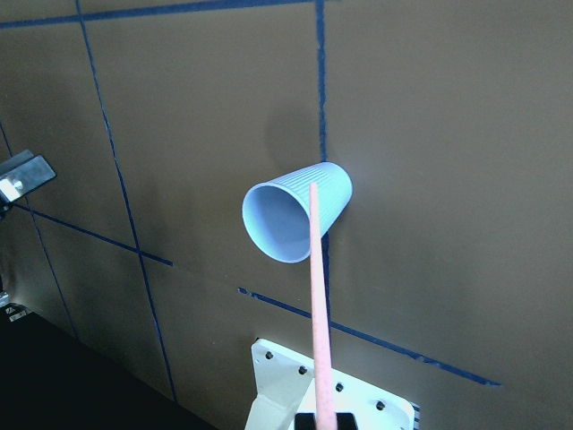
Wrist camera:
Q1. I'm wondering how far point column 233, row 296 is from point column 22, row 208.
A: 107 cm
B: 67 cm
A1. B

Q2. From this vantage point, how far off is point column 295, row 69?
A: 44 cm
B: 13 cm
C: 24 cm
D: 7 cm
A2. A

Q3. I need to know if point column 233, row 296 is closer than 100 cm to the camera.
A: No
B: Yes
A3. B

